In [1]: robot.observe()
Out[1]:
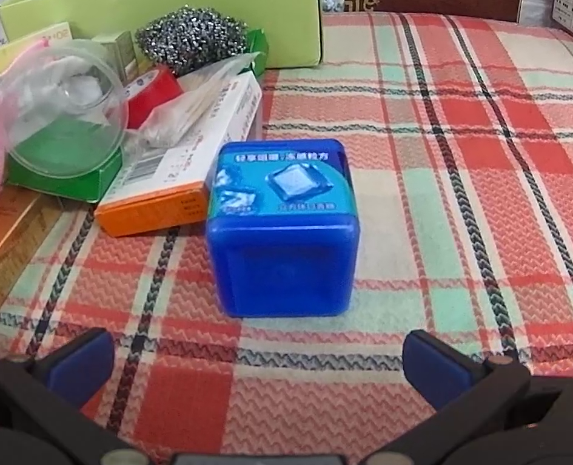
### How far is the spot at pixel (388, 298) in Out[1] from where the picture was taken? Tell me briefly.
Approximately 18.9 cm.

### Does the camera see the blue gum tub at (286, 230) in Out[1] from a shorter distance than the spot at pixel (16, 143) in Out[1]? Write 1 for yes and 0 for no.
1

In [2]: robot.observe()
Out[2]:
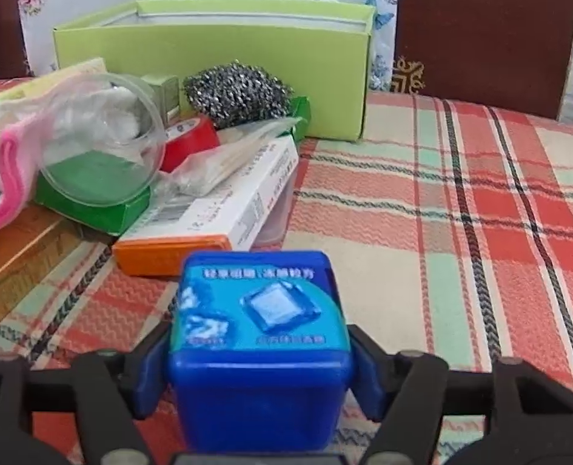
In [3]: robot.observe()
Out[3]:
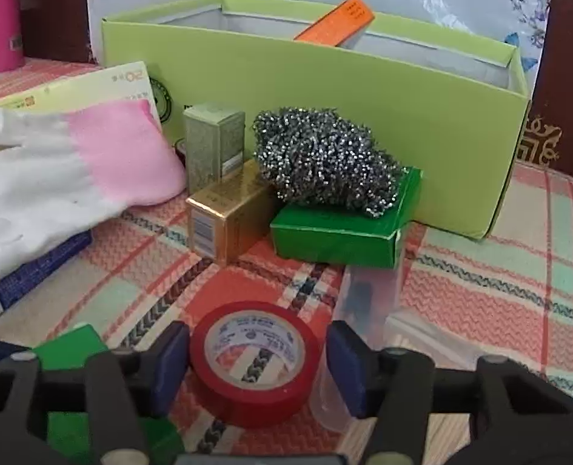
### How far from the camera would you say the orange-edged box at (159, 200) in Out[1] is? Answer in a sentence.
The orange-edged box at (159, 200) in Out[1] sits about 19.8 cm away.

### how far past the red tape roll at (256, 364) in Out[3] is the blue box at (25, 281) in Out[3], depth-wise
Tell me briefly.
Approximately 3.3 cm.

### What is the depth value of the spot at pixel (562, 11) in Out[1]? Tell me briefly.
Approximately 39.4 cm.

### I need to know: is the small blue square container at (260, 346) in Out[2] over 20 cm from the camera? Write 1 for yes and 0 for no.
0

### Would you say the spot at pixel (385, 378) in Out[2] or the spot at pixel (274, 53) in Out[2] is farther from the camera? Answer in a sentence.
It would be the spot at pixel (274, 53) in Out[2].

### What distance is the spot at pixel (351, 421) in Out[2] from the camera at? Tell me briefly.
Looks like 15.9 cm.

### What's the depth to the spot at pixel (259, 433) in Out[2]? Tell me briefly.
Maybe 11.5 cm.

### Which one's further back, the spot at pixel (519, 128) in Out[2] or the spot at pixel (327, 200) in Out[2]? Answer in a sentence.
The spot at pixel (519, 128) in Out[2] is deeper.

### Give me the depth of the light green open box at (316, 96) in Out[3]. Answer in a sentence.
It's about 23.6 cm away.

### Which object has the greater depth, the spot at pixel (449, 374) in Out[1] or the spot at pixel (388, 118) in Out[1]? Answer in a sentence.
The spot at pixel (388, 118) in Out[1] is further away.

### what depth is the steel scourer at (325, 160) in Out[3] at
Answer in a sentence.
It's about 19.4 cm away.

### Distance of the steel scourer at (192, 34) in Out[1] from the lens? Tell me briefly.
Looks like 26.7 cm.

